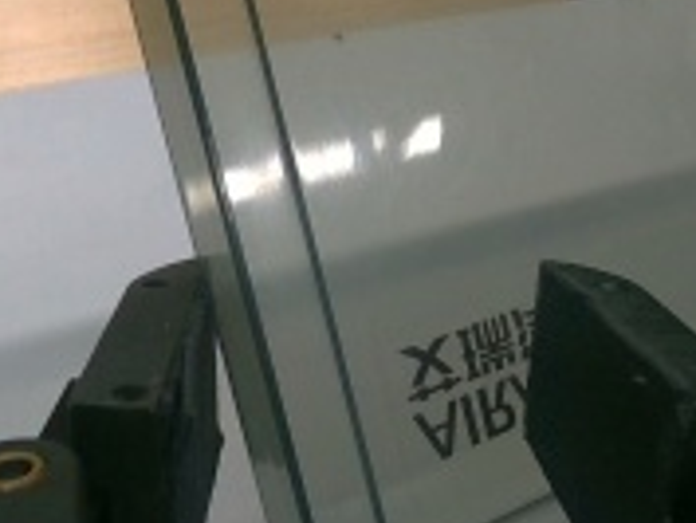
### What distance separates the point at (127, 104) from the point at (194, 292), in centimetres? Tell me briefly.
Between the point at (127, 104) and the point at (194, 292), the distance is 12.1 cm.

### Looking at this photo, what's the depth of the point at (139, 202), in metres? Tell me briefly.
Relative to the camera, the point at (139, 202) sits at a depth of 0.185 m.

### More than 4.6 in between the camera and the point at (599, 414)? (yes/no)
No.

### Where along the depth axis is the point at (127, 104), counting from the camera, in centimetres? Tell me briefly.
Relative to the camera, the point at (127, 104) sits at a depth of 20.7 cm.

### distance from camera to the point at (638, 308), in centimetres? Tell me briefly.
Seen from the camera, the point at (638, 308) lies at a depth of 8.8 cm.

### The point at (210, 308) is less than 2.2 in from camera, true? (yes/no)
No.

